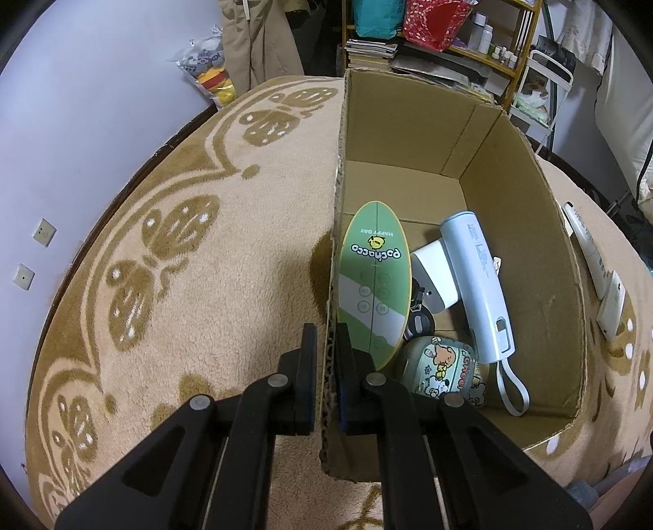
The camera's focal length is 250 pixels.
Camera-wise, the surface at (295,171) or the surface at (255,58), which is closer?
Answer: surface at (295,171)
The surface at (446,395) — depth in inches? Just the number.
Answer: 2.6
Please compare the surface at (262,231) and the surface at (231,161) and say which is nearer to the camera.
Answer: surface at (262,231)
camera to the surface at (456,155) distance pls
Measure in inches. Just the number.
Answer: 8.4
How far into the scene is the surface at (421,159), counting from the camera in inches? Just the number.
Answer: 9.0
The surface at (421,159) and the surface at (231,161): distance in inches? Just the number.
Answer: 8.9
